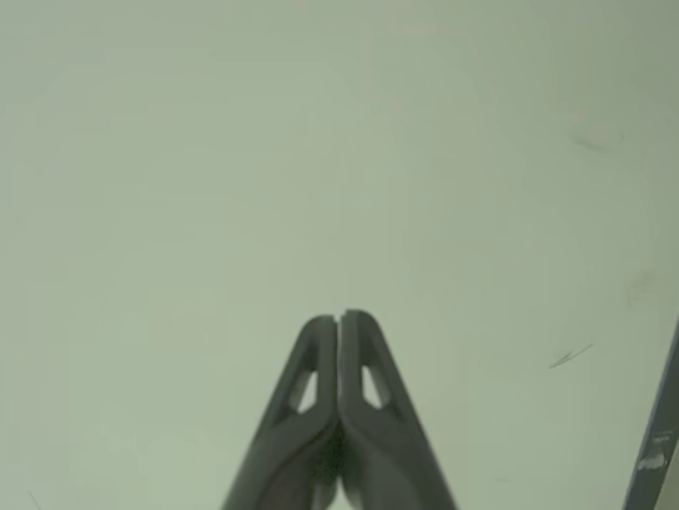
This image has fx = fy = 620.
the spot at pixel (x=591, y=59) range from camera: 0.537 m
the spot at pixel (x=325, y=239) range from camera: 0.587 m
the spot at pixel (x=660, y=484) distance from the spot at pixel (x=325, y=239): 0.601 m
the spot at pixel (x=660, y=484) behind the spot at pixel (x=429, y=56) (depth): 0.310 m
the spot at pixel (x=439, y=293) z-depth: 0.635 m
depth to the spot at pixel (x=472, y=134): 0.556 m
